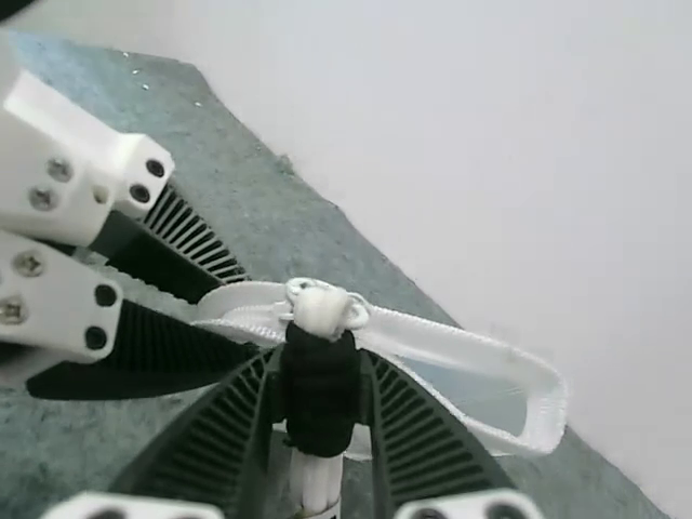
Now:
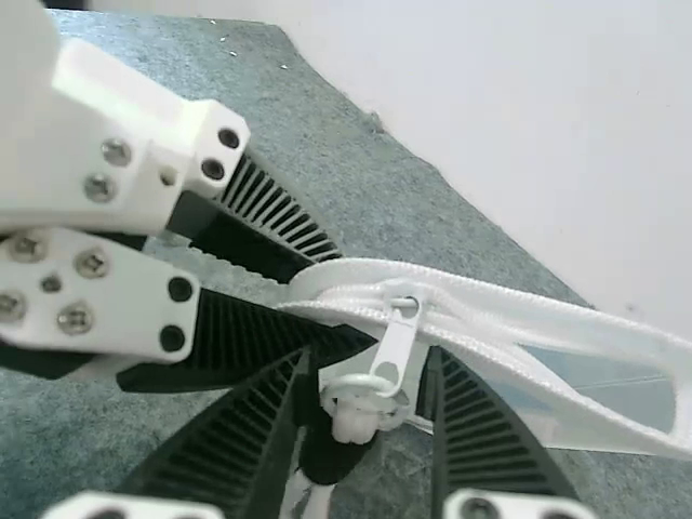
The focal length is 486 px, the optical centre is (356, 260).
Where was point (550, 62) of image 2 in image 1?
[443, 123]
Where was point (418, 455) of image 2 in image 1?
hidden
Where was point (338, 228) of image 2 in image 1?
[247, 261]
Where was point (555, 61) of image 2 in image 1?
[447, 123]
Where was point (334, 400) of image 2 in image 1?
hidden
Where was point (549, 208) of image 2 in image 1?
[442, 251]
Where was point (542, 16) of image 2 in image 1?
[436, 84]
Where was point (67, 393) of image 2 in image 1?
out of view
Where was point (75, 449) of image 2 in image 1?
out of view
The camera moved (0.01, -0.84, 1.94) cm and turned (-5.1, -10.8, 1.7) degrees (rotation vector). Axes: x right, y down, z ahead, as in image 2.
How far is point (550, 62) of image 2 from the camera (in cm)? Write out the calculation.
Same point in image 1: (443, 123)
Lens distortion: small
Without the rotation = (443, 123) rotated by (5.1, 10.8, -1.7) degrees = (541, 62)
Shift in x = 541 - 550 = -9 px, too small to triangulate
Depth by eye ~ 46.9 cm
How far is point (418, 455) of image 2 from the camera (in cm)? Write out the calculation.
Same point in image 1: hidden, so can't triangulate
Depth by eye ~ 30.1 cm
